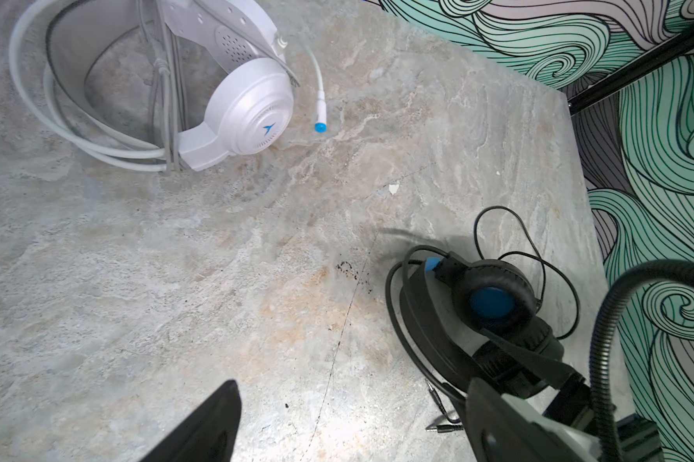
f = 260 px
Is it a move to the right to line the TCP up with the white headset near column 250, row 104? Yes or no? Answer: no
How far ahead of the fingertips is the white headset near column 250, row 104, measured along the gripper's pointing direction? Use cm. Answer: 19.9
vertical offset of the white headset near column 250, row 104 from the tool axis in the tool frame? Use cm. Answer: up: 8.4
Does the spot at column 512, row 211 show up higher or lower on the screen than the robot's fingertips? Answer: higher
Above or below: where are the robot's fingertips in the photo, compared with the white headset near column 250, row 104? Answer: below
